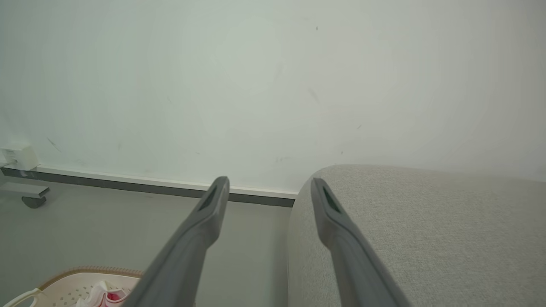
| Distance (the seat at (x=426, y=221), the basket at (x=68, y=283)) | 63 centimeters |
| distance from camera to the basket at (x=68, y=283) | 38 centimeters |
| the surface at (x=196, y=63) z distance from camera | 57 centimeters |
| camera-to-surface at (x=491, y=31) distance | 48 centimeters |
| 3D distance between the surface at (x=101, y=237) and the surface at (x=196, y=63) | 60 centimeters |
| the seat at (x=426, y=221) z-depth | 28 centimeters |
